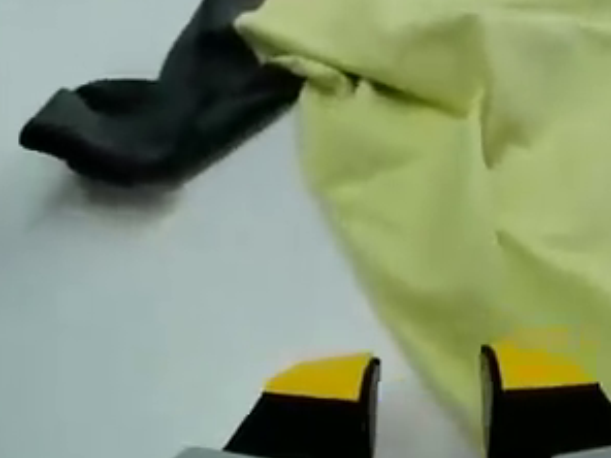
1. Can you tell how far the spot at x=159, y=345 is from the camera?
around 17.9 cm
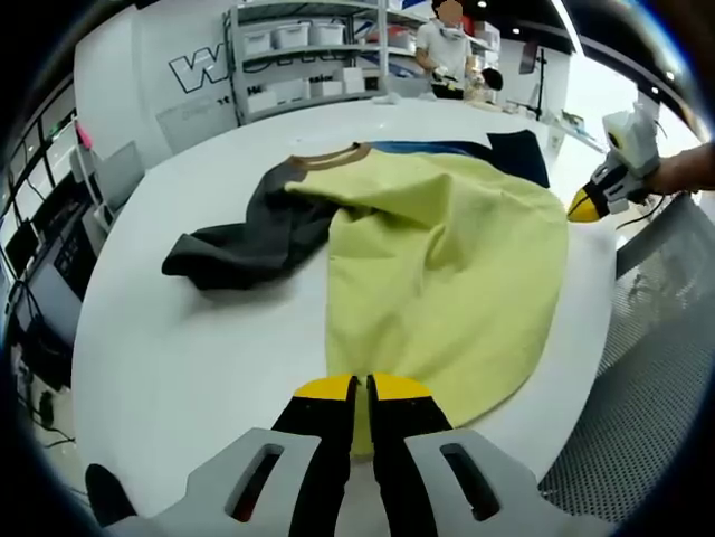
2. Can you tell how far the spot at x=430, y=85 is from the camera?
around 124.2 cm
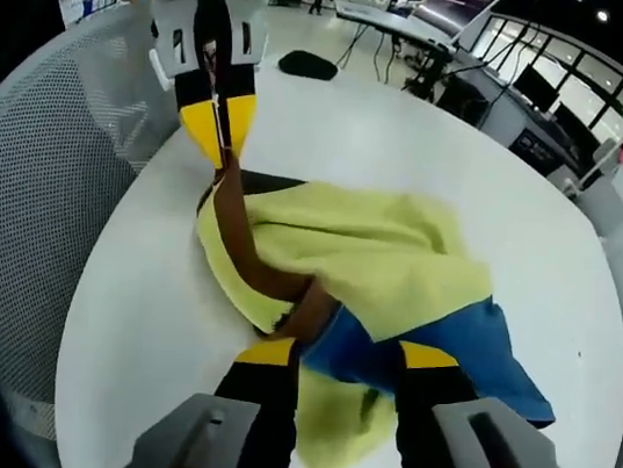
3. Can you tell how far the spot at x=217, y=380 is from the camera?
around 12.1 cm
